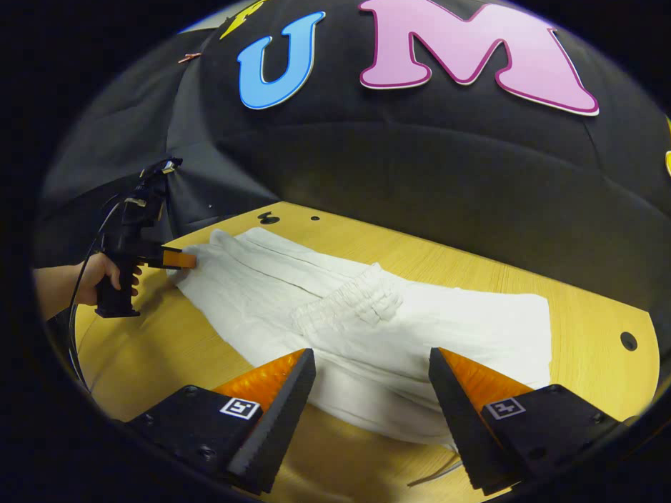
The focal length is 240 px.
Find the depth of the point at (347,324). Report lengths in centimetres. approx. 24.2 centimetres
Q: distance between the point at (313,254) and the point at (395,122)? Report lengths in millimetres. approx. 313 millimetres
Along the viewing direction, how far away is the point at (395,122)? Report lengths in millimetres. approx. 322 millimetres
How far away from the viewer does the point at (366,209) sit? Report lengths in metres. approx. 0.509 metres
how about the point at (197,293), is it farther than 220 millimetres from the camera yes
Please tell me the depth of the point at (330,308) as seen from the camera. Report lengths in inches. approx. 10.2 inches
